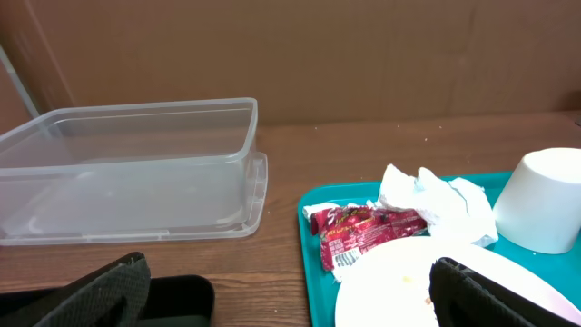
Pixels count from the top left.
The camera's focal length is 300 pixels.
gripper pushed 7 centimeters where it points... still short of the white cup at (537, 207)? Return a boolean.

true

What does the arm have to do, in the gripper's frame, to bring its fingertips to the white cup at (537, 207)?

right 23.7 centimeters, down 8.9 centimeters and forward 16.5 centimeters

